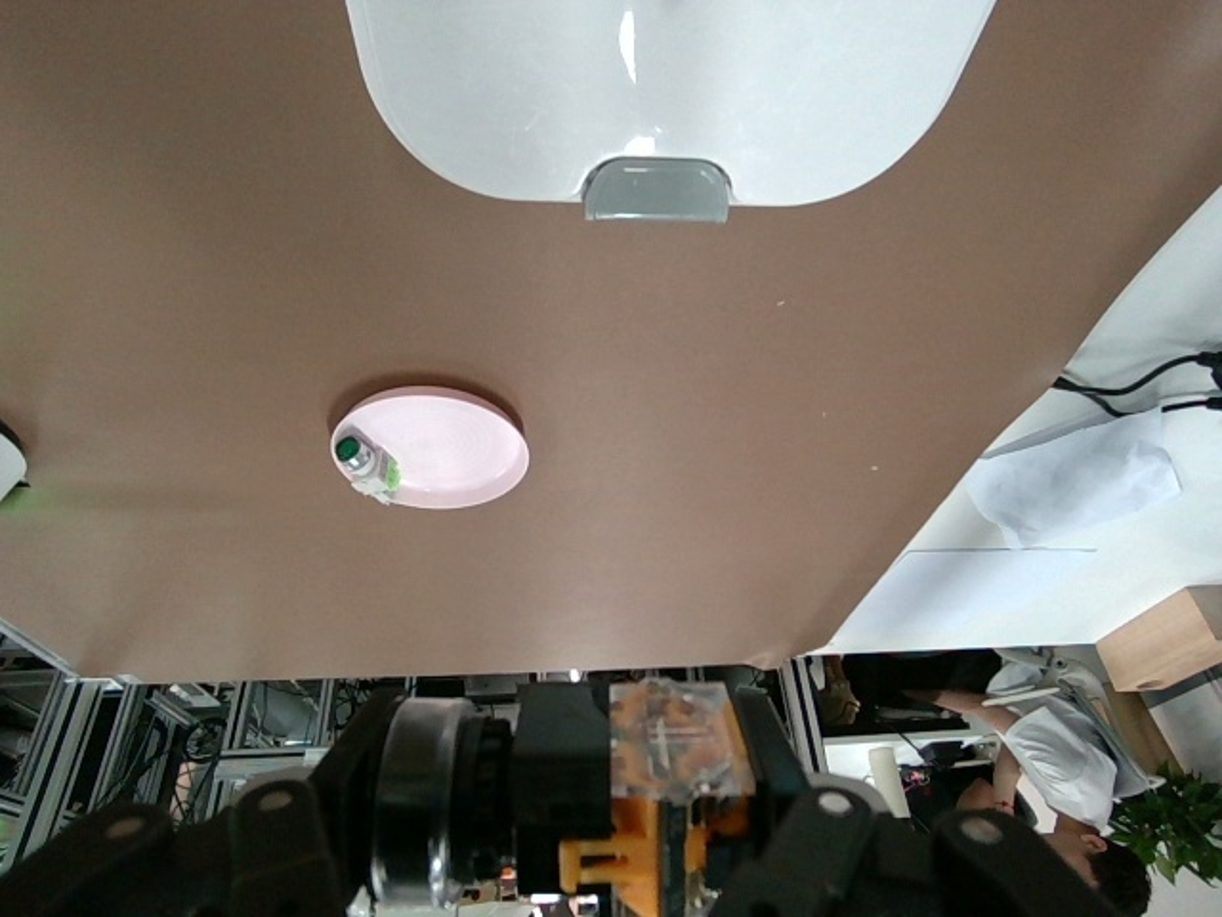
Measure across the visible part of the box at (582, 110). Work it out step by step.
True size ≈ 22.7 cm
Edges: (379, 110), (940, 110)
Size in the image = 940 − 379 = 561 px
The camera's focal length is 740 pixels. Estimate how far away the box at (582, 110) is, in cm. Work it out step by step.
Depth = focal length × true size / size in the image = 740 × 22.7 / 561 = 29.9 cm
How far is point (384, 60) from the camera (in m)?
0.270
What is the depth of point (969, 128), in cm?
48.0
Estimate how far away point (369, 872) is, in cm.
11.9
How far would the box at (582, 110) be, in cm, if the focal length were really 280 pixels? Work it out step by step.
Depth = focal length × true size / size in the image = 280 × 22.7 / 561 = 11.3 cm
